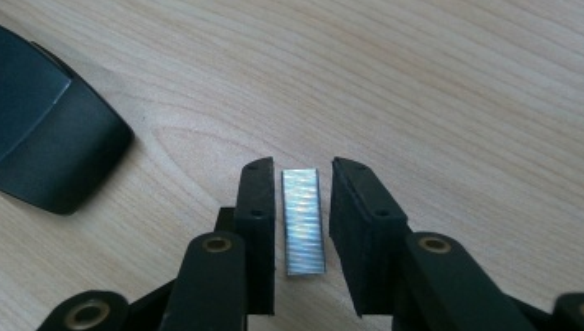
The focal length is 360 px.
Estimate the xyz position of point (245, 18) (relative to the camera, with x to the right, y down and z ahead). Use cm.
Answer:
(-2.0, -6.3, 15.2)

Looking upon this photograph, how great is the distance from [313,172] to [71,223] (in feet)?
0.292

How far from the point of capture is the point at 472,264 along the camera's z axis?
65 millimetres

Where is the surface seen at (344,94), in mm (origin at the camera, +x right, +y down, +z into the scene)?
(21, -28, 143)

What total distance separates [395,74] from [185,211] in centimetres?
9.8

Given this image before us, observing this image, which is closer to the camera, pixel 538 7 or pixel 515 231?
pixel 515 231

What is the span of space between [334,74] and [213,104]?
0.050 meters

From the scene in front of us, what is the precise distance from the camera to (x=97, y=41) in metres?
0.147

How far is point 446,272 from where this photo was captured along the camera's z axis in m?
0.063

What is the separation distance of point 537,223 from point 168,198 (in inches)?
5.19

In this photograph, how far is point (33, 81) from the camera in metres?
0.123

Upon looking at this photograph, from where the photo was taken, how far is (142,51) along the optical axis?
0.479ft

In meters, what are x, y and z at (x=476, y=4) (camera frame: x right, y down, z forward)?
(0.079, -0.070, 0.158)

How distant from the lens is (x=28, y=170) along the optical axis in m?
0.115

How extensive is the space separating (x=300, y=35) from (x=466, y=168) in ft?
0.276

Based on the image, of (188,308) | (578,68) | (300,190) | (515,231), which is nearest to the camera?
(188,308)

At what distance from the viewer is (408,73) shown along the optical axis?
0.147 meters

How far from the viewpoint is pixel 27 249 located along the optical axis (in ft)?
0.397

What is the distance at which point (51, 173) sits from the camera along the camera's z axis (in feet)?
0.384

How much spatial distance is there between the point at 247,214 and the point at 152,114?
0.274 ft

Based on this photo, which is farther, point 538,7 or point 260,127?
point 538,7

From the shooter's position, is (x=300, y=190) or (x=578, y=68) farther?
(x=578, y=68)

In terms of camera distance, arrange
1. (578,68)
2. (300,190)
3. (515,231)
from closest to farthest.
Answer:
(300,190) < (515,231) < (578,68)
